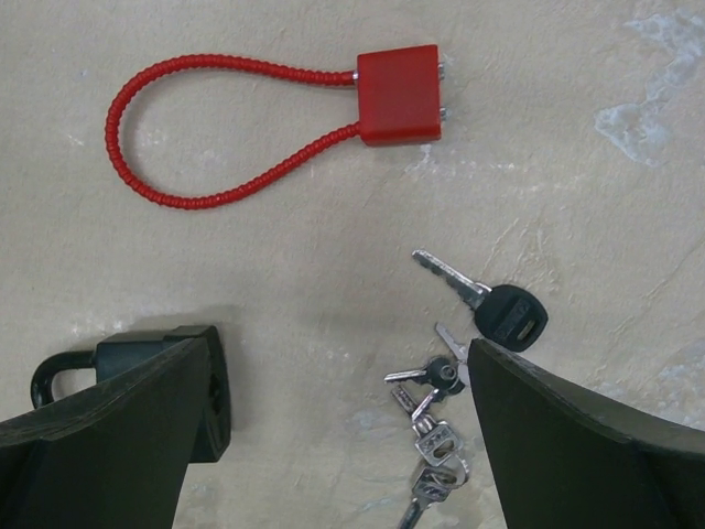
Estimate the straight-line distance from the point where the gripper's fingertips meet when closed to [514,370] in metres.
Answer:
0.056

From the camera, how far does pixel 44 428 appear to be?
7.3cm

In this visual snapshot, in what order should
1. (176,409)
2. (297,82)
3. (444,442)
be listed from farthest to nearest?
1. (444,442)
2. (297,82)
3. (176,409)

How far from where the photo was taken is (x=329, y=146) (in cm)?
19.5

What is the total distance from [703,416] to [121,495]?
0.236 metres

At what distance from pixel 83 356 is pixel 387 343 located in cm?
13.4

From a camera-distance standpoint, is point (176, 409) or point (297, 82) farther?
point (297, 82)

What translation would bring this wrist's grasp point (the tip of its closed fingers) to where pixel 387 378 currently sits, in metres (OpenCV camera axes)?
(0.020, 0.023, 0.066)

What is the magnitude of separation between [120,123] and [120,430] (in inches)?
6.26

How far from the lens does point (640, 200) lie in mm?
200

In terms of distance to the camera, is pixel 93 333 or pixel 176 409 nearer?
pixel 176 409

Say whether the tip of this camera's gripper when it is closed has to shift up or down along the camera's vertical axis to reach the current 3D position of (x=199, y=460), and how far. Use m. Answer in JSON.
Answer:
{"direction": "down", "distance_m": 0.054}

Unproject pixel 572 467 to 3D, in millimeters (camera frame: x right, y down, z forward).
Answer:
(37, 34, 80)

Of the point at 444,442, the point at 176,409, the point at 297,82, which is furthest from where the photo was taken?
the point at 444,442

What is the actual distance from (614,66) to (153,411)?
206mm

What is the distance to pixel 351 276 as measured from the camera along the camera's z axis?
0.686 ft

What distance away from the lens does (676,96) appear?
0.634ft

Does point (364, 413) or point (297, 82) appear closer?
point (297, 82)

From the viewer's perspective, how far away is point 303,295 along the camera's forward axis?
0.693ft

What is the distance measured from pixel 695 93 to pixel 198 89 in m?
0.202

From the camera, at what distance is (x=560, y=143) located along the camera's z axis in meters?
0.198

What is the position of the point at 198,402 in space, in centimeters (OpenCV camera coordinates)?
(-4.3, 3.9, 13.3)

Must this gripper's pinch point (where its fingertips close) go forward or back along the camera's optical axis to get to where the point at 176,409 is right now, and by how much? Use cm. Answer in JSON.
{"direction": "back", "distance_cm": 3.3}

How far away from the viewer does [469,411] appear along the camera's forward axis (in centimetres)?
21.7

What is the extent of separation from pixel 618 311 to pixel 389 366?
102mm

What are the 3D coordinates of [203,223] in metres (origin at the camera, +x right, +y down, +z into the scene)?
(-0.065, -0.018, 0.208)

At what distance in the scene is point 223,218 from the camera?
0.208 m
